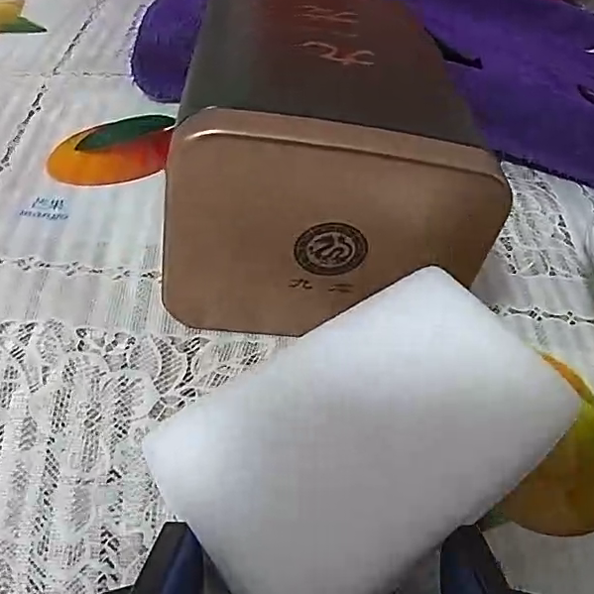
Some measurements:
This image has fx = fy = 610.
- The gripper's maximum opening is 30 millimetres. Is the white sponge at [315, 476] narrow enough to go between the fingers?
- no
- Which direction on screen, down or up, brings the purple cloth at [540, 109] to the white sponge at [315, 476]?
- down
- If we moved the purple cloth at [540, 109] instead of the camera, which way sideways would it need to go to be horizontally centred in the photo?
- left
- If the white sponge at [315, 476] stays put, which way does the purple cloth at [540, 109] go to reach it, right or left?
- left
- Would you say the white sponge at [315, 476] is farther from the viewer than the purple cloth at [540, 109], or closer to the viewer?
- closer
